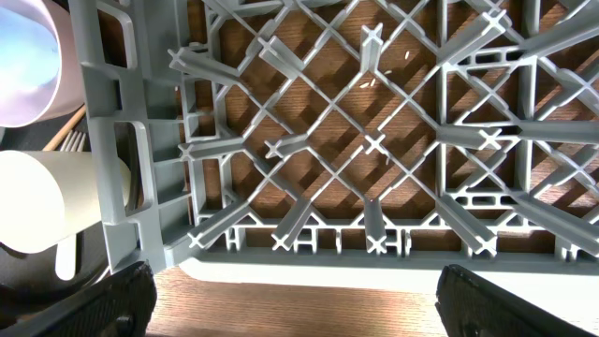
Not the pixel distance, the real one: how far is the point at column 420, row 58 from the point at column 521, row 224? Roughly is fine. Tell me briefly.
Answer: Just about 0.14m.
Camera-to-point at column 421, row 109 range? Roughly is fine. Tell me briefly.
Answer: It's about 0.22m away.
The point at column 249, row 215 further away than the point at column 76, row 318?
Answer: yes
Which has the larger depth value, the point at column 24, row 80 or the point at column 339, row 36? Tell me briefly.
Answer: The point at column 24, row 80 is further away.
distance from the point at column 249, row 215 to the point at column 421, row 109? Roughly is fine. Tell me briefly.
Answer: 0.16m or so.
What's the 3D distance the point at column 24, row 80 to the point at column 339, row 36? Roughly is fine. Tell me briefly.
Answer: Close to 0.27m.
